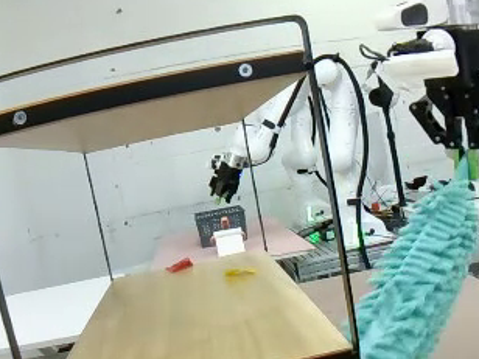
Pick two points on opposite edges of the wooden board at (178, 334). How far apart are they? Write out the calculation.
Physical size ≈ 19.4 cm
Opposite edges: (68, 357), (317, 307)
Apparent size = √((317 − 68)² + (357 − 307)²) = 254 px
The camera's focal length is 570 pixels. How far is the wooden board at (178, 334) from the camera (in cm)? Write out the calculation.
Distance = focal length × physical size ÷ apparent size = 570 × 19.4 ÷ 254 = 43.5 cm
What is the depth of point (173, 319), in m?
0.467
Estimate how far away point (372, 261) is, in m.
2.043
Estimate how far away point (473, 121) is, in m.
0.578
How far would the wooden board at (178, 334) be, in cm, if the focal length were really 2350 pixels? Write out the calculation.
Distance = focal length × physical size ÷ apparent size = 2350 × 19.4 ÷ 254 = 179.5 cm
